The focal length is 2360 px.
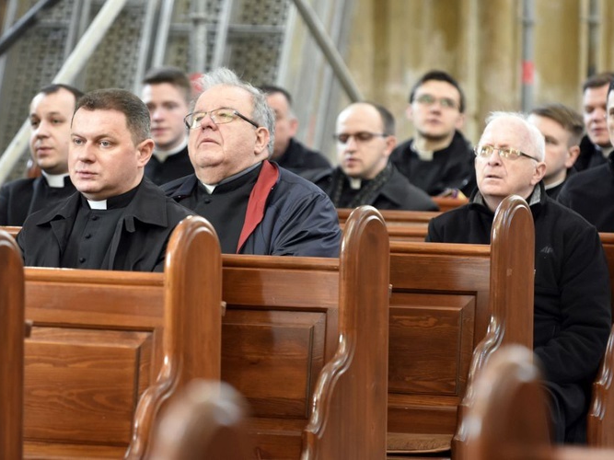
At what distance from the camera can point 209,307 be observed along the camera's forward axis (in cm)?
498

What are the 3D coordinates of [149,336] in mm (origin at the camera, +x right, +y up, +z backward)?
(-339, -229, -5074)

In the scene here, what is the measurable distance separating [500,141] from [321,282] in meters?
2.02

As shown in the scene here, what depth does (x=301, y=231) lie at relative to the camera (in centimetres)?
686

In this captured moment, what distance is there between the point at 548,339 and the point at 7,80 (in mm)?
8925

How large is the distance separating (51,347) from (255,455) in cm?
73

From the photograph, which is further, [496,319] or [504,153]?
[504,153]

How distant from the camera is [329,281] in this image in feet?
18.3

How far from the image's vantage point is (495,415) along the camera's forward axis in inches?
108

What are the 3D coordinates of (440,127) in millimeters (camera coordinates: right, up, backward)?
(677, 520, -11961)

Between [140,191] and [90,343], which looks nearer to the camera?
[90,343]

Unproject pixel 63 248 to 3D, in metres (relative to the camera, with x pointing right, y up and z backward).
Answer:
(-0.65, -0.05, -6.30)

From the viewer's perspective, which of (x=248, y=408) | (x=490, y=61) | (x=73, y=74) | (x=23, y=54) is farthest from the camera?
(x=490, y=61)

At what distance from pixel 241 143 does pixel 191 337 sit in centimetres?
236

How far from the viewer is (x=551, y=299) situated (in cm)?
693

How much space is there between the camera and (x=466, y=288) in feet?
20.2

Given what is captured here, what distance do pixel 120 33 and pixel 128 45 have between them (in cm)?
18

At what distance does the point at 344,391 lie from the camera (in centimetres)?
540

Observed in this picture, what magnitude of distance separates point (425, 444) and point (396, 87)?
40.6ft

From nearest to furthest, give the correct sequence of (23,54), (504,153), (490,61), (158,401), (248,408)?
1. (158,401)
2. (248,408)
3. (504,153)
4. (23,54)
5. (490,61)

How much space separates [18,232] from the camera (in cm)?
667

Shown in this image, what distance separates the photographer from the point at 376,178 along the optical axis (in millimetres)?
10687

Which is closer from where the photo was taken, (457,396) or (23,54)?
(457,396)
